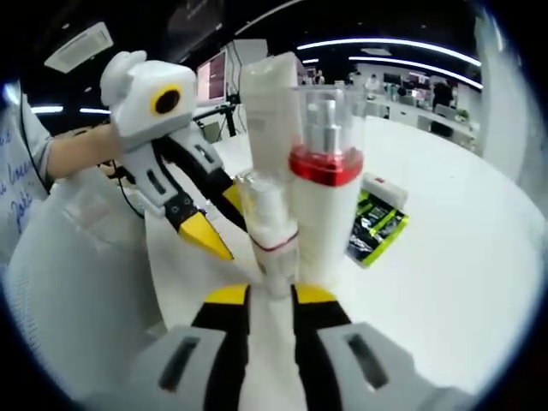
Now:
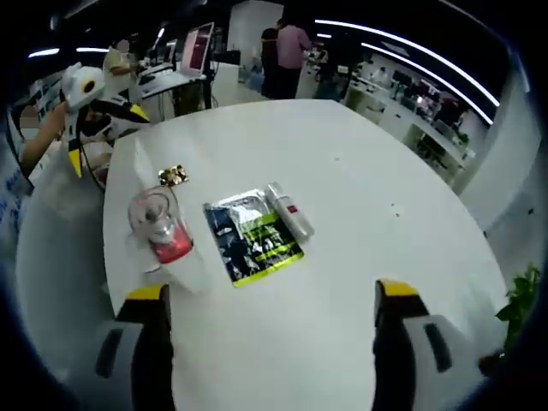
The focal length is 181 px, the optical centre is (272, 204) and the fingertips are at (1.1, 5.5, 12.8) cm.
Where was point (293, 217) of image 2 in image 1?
[385, 186]
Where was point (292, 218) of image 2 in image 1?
[385, 188]
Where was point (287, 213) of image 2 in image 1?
[378, 185]
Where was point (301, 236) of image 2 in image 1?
[400, 201]
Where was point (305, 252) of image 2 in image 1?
[407, 214]
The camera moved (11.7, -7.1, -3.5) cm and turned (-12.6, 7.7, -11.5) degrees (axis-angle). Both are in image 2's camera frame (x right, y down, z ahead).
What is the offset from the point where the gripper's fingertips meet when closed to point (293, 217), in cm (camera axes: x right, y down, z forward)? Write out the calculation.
In image 1: (385, 186)
Lens distortion: too large to triangulate
Depth ~ 28.7 cm
Right of the camera = (x - centre x) * depth / focal length = (293 - 272) * 28.7 / 181 = 3.3 cm
Down from the camera = (y - centre y) * depth / focal length = (217 - 204) * 28.7 / 181 = 2.1 cm
Offset = (right, down, depth) - fingertips = (3.3, 2.1, 28.7) - (1.1, 5.5, 12.8) = (2.2, -3.4, 15.9) cm
Between the fingers? no
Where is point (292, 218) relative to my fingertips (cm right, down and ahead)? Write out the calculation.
In image 1: (385, 188)
Lens distortion: too large to triangulate
Depth ~ 28.7 cm
Right of the camera = (x - centre x) * depth / focal length = (292 - 272) * 28.7 / 181 = 3.2 cm
Down from the camera = (y - centre y) * depth / focal length = (218 - 204) * 28.7 / 181 = 2.2 cm
Offset = (right, down, depth) - fingertips = (3.2, 2.2, 28.7) - (1.1, 5.5, 12.8) = (2.1, -3.3, 15.9) cm
Between the fingers? no
